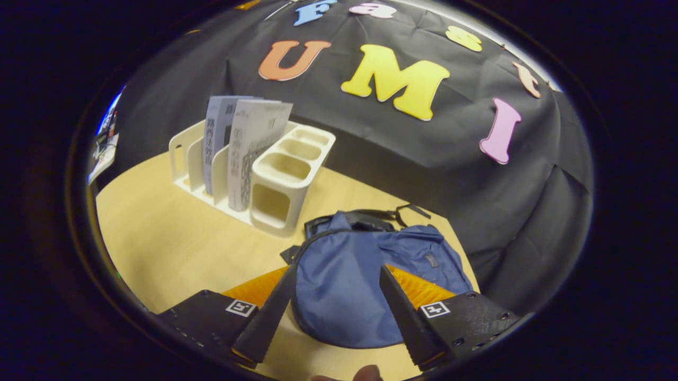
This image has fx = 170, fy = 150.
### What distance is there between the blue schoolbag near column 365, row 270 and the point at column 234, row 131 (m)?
0.353 meters

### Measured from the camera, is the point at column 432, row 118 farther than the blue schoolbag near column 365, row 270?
yes

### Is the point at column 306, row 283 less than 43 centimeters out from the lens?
yes

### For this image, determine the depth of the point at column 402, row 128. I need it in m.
0.561 meters

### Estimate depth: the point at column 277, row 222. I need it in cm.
34.2 centimeters

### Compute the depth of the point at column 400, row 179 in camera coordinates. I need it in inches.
26.4 inches

